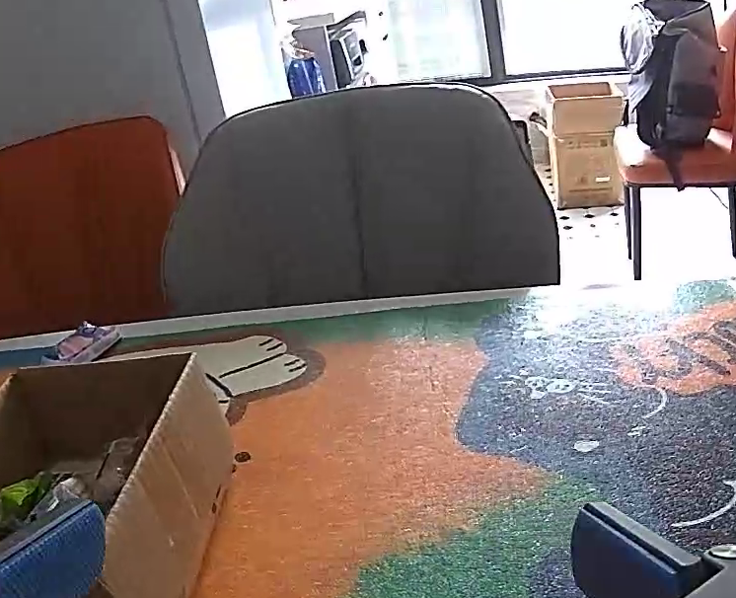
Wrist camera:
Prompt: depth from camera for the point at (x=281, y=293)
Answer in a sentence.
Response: Looking through the camera, the point at (x=281, y=293) is about 36.0 inches away.

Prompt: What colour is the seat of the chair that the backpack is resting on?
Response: Orange-red

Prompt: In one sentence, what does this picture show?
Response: A gripper's jaws reach over a table with a cartoon-like covering and an open cardboard box on it, with chairs, more boxes and a bright window behind.

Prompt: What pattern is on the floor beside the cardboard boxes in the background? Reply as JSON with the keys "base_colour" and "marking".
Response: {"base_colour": "white", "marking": "small black diamonds"}

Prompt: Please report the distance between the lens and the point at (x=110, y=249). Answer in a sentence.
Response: The point at (x=110, y=249) is at a depth of 43.3 inches.

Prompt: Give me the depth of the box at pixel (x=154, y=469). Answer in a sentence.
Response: The z-distance from the camera to the box at pixel (x=154, y=469) is 15.0 inches.

